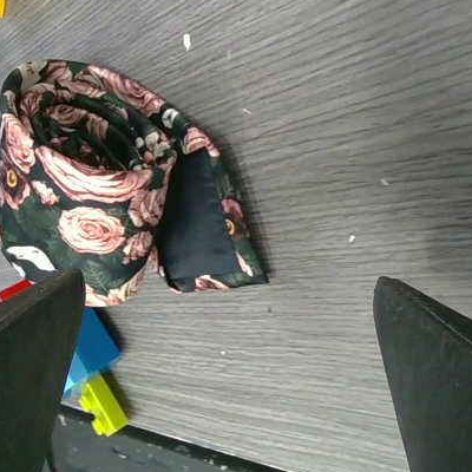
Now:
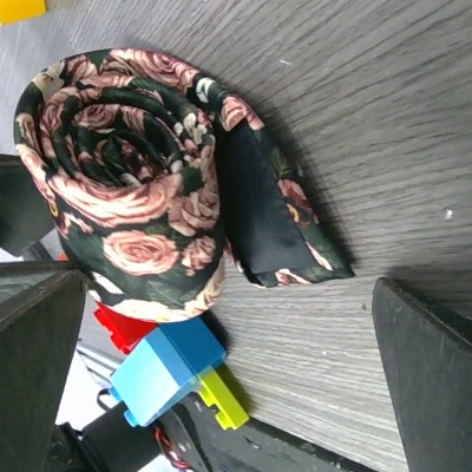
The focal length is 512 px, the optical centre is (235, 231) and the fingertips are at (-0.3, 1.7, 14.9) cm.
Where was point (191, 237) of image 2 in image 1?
[138, 228]
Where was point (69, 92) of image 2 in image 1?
[47, 87]
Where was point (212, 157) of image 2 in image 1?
[172, 168]
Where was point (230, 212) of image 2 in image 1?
[164, 222]
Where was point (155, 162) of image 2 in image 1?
[111, 164]
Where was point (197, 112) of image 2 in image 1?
[160, 133]
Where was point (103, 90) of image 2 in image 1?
[75, 95]
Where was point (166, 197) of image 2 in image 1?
[136, 186]
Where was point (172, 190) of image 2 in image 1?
[142, 182]
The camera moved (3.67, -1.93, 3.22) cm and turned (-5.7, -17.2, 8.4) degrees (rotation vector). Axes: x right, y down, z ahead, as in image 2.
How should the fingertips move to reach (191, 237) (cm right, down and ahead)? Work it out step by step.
In image 1: (138, 228)
Lens distortion: small
Corrected for the turn = (138, 228) rotated by (5.7, 17.2, -8.4) degrees = (289, 180)
Shift in x = 289 - 191 = 98 px
Pixels from centre = 289 - 235 = 54 px
Depth = (focal length · move right - pixels from centre · move ahead) / shift = (512 · 3.67 - 54 · 3.22) / 98 = (1879.04 - 173.88) / 98 = 1705.16 / 98 = 17.4 cm
Right of the camera = (x - centre x) · depth / focal length = (191 - 235) · 17.4 / 512 = -1.5 cm
Down from the camera = (y - centre y) · depth / focal length = (237 - 231) · 17.4 / 512 = 0.2 cm
From the fingertips = (right, down, depth) - fingertips = (-1.5, 0.2, 17.4) - (-0.3, 1.7, 14.9) = (-1.2, -1.5, 2.5) cm
Between the fingers? no
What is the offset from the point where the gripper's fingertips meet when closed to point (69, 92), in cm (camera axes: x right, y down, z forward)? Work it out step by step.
In image 1: (47, 87)
Lens distortion: small
Corrected for the turn = (47, 87) rotated by (5.7, 17.2, -8.4) degrees = (184, 59)
Shift in x = 184 - 69 = 115 px
Pixels from centre = 184 - 235 = -51 px
Depth = (focal length · move right - pixels from centre · move ahead) / shift = (512 · 3.67 - (-51) · 3.22) / 115 = (1879.04 - (-164.22)) / 115 = 2043.26 / 115 = 17.8 cm
Right of the camera = (x - centre x) · depth / focal length = (69 - 235) · 17.8 / 512 = -5.8 cm
Down from the camera = (y - centre y) · depth / focal length = (92 - 231) · 17.8 / 512 = -4.8 cm
From the fingertips = (right, down, depth) - fingertips = (-5.8, -4.8, 17.8) - (-0.3, 1.7, 14.9) = (-5.5, -6.5, 2.9) cm
Between the fingers? no
